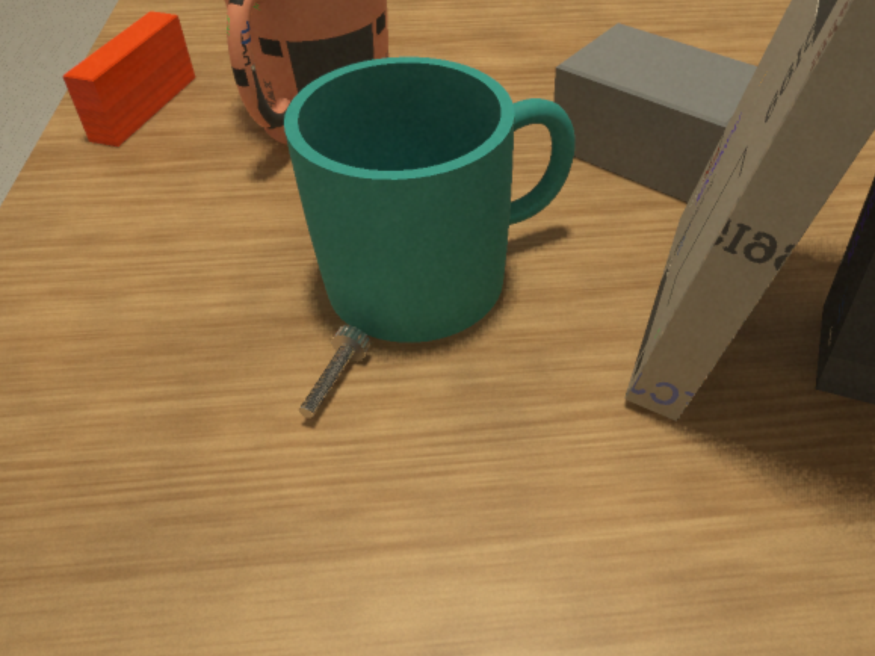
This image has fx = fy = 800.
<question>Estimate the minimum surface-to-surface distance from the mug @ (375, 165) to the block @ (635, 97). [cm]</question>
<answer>5</answer>
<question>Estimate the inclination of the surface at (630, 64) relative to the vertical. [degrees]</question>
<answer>90</answer>
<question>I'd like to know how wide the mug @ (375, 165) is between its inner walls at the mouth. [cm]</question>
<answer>7</answer>
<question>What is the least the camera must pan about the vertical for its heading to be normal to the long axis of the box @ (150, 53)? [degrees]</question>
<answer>71</answer>
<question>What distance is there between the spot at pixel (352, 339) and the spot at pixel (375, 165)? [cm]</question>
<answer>8</answer>
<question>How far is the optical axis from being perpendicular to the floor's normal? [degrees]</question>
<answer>46</answer>
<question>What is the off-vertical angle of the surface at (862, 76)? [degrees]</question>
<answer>0</answer>
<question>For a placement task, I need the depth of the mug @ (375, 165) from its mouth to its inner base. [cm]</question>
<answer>8</answer>
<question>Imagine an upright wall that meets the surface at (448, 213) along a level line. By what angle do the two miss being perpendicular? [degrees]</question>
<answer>89</answer>
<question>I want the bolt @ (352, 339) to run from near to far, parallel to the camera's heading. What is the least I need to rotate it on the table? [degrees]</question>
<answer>26</answer>
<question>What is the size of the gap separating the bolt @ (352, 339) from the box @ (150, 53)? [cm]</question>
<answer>19</answer>
